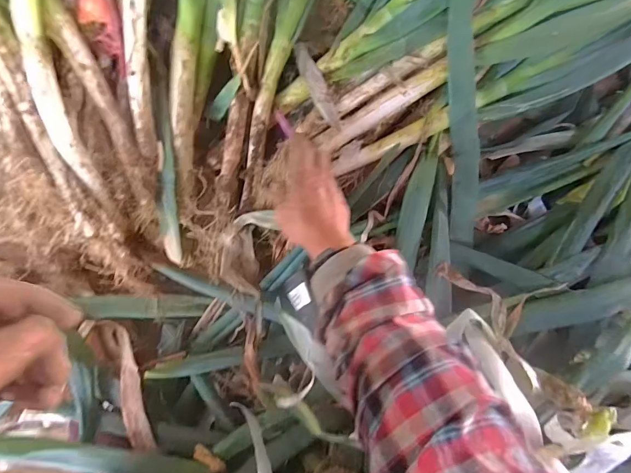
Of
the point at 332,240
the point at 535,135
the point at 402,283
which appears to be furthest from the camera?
the point at 535,135

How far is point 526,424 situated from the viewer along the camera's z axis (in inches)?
16.52

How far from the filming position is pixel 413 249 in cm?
49.6

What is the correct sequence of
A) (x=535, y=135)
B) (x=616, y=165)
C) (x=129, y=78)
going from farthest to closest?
(x=535, y=135), (x=616, y=165), (x=129, y=78)

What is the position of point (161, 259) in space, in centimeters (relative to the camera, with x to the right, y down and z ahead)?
(-21.3, 3.1, 55.0)

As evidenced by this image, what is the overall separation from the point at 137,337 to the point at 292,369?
0.214 metres

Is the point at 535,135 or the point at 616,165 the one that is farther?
the point at 535,135

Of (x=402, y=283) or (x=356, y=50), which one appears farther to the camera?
(x=356, y=50)

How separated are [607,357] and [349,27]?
53.3cm

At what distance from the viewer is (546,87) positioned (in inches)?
18.72

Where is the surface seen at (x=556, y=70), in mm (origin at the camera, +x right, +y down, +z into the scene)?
(318, -219, 474)

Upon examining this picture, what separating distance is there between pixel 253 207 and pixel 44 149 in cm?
24.5

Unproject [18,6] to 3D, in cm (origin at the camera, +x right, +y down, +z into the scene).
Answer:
(-29.9, -23.4, 39.5)

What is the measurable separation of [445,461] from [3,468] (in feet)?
2.039

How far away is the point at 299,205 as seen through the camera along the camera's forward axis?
0.392 metres

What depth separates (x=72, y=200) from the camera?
458 millimetres

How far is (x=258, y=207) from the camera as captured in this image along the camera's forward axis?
0.529m

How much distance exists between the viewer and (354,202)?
0.522 m

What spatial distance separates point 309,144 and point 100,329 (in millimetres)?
373

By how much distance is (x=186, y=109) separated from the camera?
49.2 centimetres

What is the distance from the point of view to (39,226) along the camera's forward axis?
1.659 ft

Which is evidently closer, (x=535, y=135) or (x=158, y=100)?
(x=158, y=100)

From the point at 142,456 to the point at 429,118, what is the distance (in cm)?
55.1
